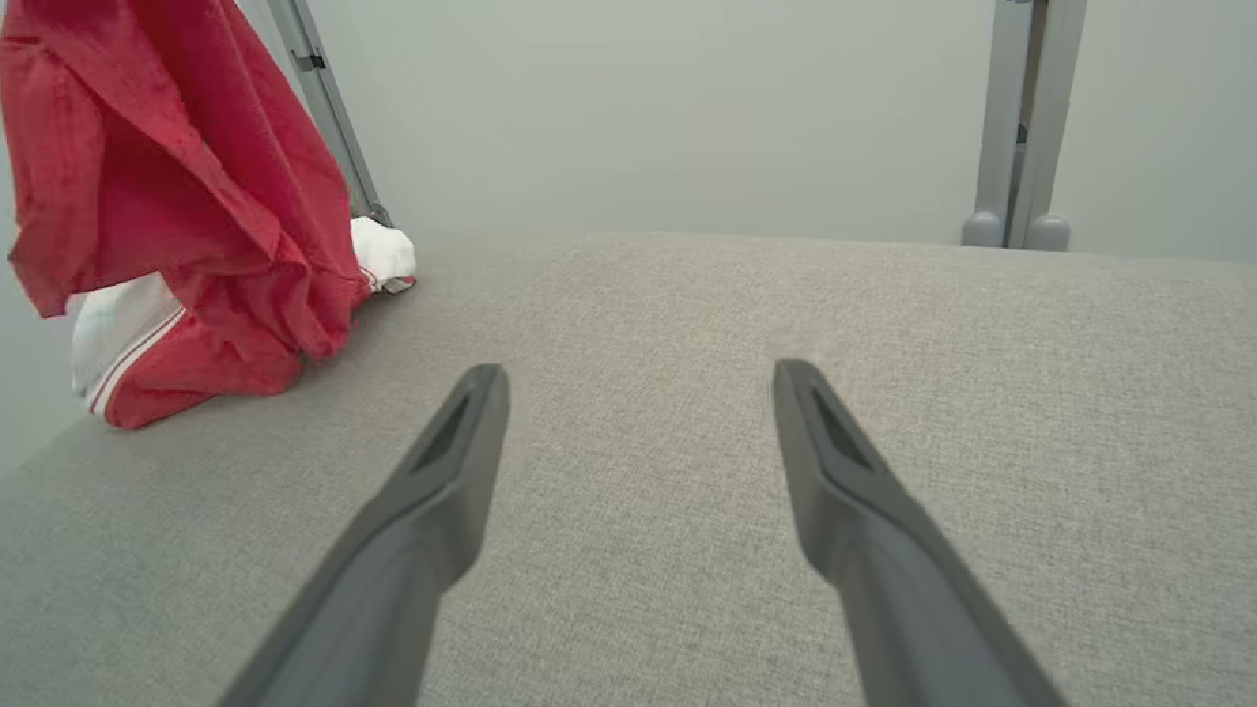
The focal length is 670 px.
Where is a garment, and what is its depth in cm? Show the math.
Pixel: (153, 157)
Opposite edges: (15, 202), (266, 46)
Apparent size = sqrt((266 - 15)^2 + (202 - 46)^2) = 296 px
Actual size: about 14.2 cm
Distance from the camera = focal length * actual size / apparent size = 670 * 14.2 / 296 = 32.1 cm
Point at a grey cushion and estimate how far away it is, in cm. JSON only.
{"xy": [697, 412], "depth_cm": 34.7}
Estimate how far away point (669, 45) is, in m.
0.840
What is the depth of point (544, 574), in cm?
28.5
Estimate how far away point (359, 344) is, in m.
0.479
